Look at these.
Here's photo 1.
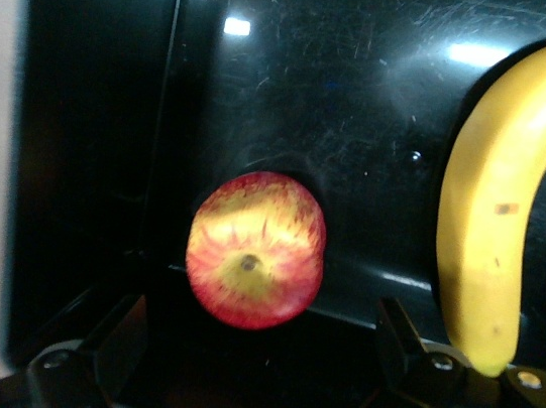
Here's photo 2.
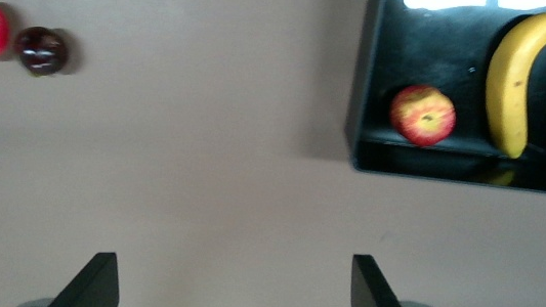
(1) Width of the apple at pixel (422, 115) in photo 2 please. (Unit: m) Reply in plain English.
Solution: From the image, the width of the apple at pixel (422, 115) in photo 2 is estimated at 0.075 metres.
